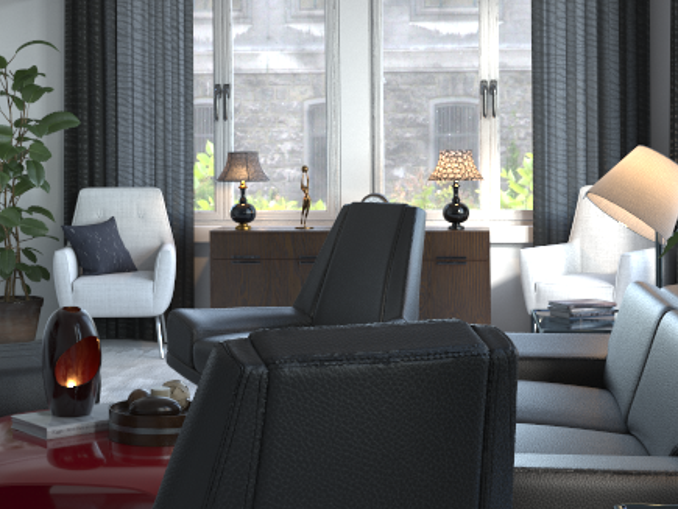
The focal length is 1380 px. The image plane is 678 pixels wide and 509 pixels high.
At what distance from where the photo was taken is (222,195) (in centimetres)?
742

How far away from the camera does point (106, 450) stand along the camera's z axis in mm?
3341

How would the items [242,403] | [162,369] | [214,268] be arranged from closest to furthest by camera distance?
[242,403] < [162,369] < [214,268]

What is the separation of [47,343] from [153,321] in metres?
3.81

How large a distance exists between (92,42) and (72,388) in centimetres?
410

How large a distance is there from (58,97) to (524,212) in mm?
2590

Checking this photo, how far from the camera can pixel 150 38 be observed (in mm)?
7243

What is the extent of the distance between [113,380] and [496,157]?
95.0 inches

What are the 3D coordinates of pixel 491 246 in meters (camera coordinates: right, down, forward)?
(0.80, -0.04, 7.32)

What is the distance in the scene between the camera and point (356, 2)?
7283 mm

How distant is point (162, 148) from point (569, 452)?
4.53m

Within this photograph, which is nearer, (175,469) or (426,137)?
(175,469)

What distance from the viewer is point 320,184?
740cm

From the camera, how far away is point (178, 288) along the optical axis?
737 cm

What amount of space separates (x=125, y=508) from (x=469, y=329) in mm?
2430

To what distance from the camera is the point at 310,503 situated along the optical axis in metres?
1.61

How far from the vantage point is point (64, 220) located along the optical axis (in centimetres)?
741

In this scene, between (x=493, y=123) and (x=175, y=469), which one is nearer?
(x=175, y=469)

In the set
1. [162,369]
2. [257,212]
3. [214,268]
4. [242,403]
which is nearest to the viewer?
[242,403]

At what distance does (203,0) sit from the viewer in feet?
24.2

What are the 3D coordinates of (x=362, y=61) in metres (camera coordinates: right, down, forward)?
(0.12, -1.03, 7.31)

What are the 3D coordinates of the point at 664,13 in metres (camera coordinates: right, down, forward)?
(1.68, -1.25, 7.15)

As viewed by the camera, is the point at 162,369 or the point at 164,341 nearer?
the point at 162,369
